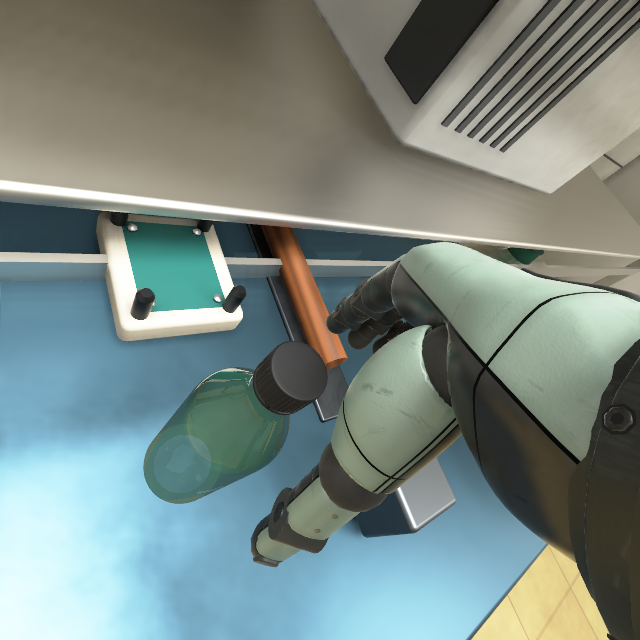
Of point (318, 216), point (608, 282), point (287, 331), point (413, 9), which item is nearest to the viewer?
point (318, 216)

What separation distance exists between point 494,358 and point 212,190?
0.34 m

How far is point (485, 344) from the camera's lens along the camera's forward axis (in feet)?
0.23

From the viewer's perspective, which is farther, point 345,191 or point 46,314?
point 345,191

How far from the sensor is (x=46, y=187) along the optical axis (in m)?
0.26

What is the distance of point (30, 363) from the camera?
1.008 feet

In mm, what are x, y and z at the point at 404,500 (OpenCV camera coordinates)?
(78, 166, 336)

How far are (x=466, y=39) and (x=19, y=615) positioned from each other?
0.73 m

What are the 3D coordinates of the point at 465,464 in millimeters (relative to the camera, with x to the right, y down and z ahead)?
(208, 207, 524)

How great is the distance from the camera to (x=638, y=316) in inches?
2.39

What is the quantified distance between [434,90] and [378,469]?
1.947ft

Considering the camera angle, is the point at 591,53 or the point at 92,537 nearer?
the point at 92,537

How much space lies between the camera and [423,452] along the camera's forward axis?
91 mm

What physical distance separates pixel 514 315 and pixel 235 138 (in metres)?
0.42

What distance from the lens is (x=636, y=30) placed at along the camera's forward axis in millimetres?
553

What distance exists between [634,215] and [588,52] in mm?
2522

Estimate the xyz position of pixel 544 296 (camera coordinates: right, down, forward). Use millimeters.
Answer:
(42, -4, 69)

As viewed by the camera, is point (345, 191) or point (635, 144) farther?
point (635, 144)

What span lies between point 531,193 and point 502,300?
44.65 inches

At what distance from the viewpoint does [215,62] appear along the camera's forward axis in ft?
1.53

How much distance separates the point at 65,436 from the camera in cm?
29.6

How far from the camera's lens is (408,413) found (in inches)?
3.42

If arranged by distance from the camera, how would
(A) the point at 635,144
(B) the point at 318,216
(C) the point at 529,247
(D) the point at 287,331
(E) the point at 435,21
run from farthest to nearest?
(A) the point at 635,144, (C) the point at 529,247, (E) the point at 435,21, (D) the point at 287,331, (B) the point at 318,216
